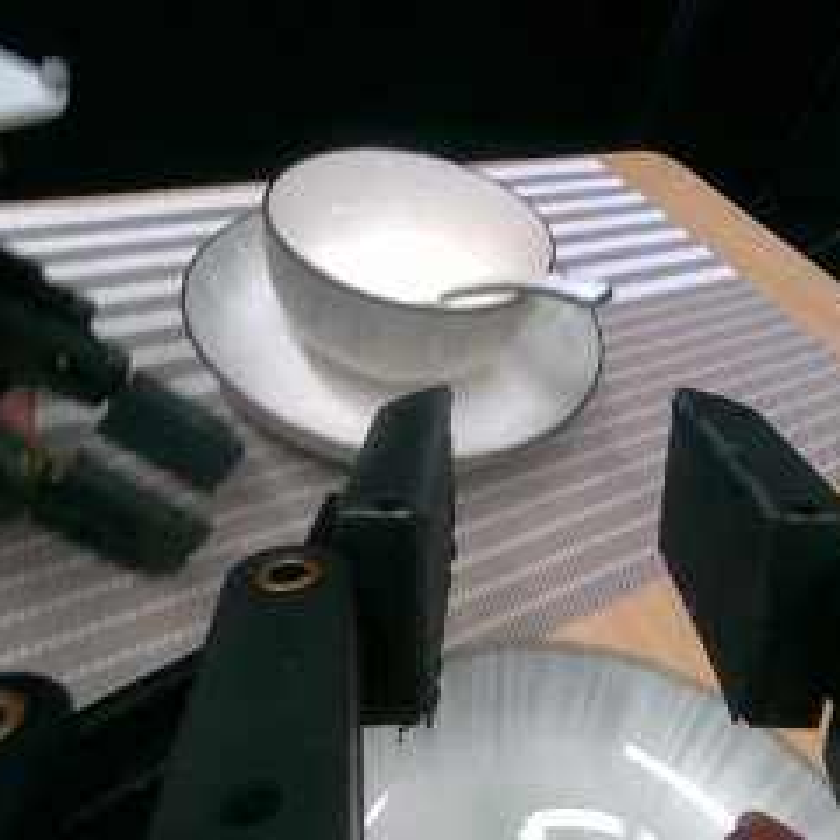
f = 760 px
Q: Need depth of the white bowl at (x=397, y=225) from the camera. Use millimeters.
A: 339 mm
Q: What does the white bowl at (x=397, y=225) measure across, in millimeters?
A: 108 mm
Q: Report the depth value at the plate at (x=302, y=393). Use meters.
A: 0.313 m
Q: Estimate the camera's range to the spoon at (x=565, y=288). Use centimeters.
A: 26.1 cm
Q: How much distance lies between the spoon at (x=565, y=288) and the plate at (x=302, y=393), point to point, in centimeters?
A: 12.0 cm
